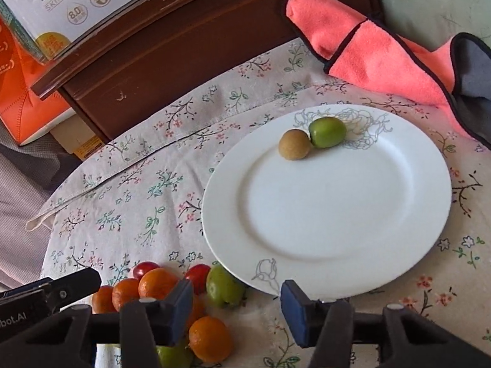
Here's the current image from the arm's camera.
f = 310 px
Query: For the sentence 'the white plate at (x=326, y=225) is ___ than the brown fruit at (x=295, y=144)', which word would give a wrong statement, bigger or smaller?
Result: smaller
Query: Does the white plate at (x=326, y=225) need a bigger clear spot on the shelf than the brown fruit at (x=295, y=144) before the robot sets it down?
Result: yes
